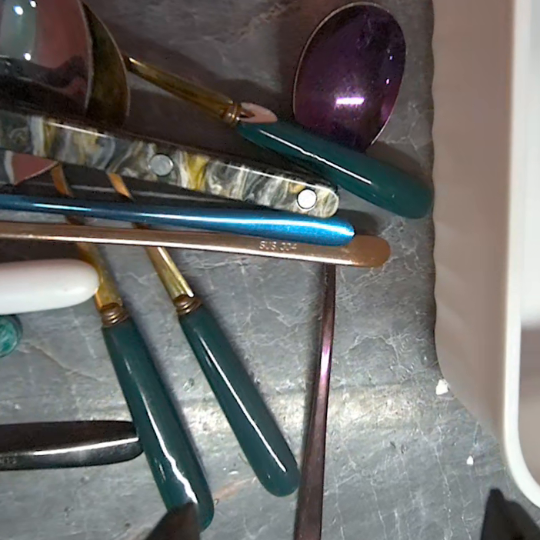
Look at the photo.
How wide is the purple spoon at (351, 65), for grasping purposes?
A) 3.4 centimetres B) 1.6 centimetres
Answer: A
If I'm looking through this camera, how far away is the purple spoon at (351, 65)?
A) 27.3 centimetres B) 6.2 centimetres C) 10.1 centimetres D) 16.6 centimetres
Answer: D
